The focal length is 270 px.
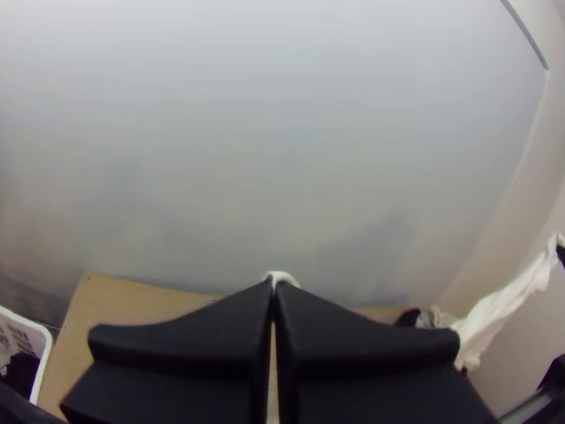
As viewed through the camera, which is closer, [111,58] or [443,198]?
[111,58]

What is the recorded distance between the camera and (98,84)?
0.41 meters

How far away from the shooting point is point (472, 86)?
23.60 inches

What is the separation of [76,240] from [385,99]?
85.7 cm

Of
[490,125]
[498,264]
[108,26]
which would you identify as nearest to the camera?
[108,26]

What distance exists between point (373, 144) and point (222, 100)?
1.216 feet

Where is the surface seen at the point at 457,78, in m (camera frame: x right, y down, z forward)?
(0.498, -0.378, 0.577)

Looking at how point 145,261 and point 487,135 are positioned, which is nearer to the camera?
point 145,261

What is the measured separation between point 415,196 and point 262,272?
20.06 inches

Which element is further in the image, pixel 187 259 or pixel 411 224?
pixel 411 224

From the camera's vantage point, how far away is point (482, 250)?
1.04 meters

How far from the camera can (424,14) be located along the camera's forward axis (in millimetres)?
469

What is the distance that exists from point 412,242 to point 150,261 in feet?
2.69

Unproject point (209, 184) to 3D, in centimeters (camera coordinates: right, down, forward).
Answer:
(-16.0, -6.2, 58.3)

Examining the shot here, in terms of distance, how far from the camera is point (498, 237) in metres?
1.03

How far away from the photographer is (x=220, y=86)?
0.48 meters

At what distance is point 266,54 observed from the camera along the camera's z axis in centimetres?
46.9

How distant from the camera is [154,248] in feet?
2.06

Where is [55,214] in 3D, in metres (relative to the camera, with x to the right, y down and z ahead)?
(-0.573, 0.004, 0.507)

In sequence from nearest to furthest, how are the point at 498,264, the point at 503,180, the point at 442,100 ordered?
1. the point at 442,100
2. the point at 503,180
3. the point at 498,264

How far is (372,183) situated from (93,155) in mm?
682

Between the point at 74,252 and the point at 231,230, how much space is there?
447 mm

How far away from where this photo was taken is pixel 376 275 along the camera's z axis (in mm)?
887
